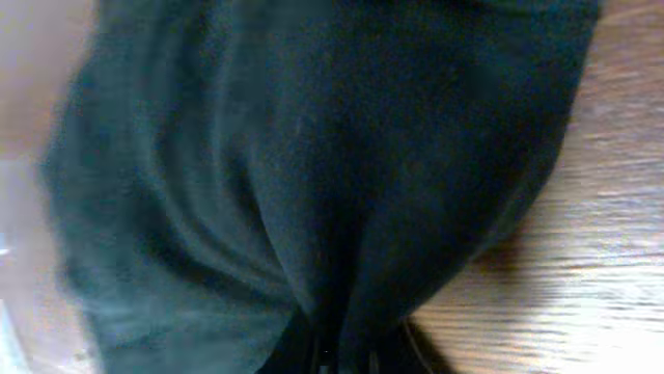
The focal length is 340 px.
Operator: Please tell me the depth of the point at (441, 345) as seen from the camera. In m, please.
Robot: around 0.10 m
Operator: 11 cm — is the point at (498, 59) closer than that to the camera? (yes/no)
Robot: yes
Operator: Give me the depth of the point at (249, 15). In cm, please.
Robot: around 9 cm
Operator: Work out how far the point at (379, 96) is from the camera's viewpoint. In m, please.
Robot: around 0.08 m
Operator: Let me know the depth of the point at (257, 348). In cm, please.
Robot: around 13 cm
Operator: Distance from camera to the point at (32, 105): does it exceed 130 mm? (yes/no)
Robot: yes
